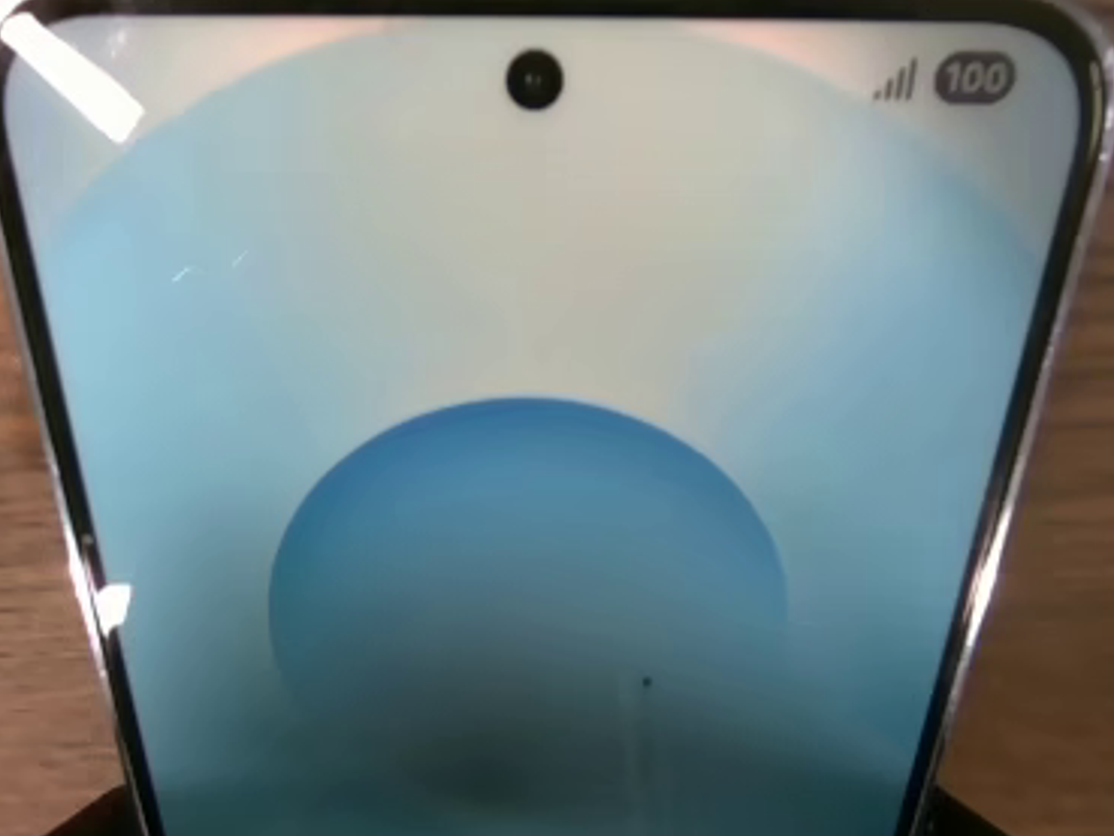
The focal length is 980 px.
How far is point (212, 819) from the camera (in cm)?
8.4
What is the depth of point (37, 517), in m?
0.101
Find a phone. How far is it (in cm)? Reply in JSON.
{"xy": [538, 279], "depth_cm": 6.4}
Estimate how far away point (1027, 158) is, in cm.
6.0
